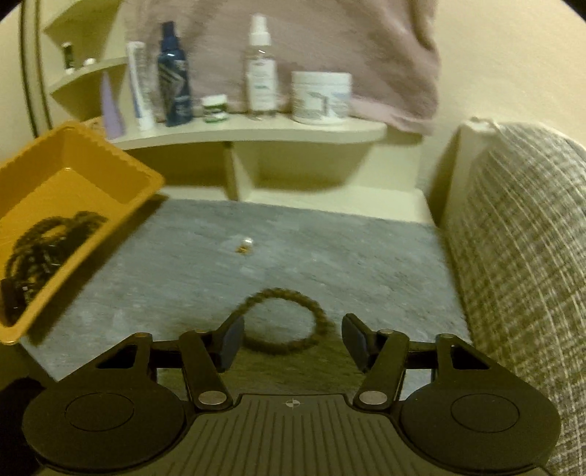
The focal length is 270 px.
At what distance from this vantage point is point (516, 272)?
13.8 cm

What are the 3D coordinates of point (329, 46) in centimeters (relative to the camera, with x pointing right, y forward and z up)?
(4.2, 24.8, 23.7)

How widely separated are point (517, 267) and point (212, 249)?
0.260 meters

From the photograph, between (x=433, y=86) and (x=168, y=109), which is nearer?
(x=433, y=86)

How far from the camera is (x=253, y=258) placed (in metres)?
0.247

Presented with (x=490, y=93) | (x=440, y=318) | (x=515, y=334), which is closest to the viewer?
(x=515, y=334)

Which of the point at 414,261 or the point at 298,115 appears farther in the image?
the point at 298,115

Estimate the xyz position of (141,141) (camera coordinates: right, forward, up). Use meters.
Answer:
(-0.193, 0.290, 0.142)

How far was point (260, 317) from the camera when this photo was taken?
0.642 ft

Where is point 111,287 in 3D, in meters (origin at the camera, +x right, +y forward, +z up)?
(-0.173, 0.220, -0.034)

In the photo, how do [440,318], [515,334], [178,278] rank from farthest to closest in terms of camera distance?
[178,278], [440,318], [515,334]

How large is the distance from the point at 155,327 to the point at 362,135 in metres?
0.254

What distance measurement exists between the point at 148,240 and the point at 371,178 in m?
0.296

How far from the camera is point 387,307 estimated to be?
19.7 cm

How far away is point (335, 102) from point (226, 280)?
20.2cm

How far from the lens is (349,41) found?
9.36 inches

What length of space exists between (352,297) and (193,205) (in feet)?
0.744

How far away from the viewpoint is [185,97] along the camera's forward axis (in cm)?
29.5

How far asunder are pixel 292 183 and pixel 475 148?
0.253m

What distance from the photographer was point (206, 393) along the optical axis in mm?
57

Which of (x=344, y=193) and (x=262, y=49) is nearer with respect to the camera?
(x=262, y=49)

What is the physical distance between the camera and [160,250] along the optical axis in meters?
0.261

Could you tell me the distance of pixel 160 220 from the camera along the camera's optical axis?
30.4 centimetres
